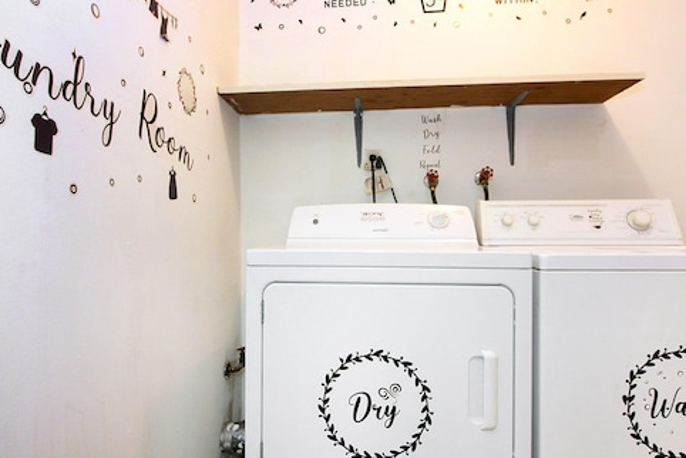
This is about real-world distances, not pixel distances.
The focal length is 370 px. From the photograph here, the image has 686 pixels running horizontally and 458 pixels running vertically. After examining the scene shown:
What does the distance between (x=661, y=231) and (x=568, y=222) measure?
32 cm

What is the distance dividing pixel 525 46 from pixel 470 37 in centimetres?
24

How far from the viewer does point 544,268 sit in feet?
2.87

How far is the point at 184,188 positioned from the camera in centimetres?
120

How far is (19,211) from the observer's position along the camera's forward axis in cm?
65

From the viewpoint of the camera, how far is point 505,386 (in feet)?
2.88

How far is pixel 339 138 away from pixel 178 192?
2.62 feet

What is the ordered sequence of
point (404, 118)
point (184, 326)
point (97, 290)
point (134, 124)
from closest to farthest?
point (97, 290)
point (134, 124)
point (184, 326)
point (404, 118)

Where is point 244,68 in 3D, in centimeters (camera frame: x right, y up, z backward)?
(-45, 73, -174)

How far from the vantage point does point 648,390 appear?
33.0 inches

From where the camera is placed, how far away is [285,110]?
169 cm

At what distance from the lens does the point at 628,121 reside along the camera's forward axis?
162 cm

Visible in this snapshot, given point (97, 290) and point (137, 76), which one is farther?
point (137, 76)

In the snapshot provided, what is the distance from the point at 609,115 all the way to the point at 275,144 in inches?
58.3

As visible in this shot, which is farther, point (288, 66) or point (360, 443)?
point (288, 66)

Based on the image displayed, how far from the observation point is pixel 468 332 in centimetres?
89

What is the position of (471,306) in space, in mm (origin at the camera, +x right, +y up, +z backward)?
(314, -191, -893)

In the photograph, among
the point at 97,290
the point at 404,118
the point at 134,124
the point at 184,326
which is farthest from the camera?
the point at 404,118

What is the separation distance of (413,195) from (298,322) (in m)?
0.94

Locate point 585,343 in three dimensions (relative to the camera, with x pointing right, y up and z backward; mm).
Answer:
(570, -271, -855)

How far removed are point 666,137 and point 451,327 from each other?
4.83ft

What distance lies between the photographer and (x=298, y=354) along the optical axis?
36.2 inches

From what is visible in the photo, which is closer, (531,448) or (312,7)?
(531,448)
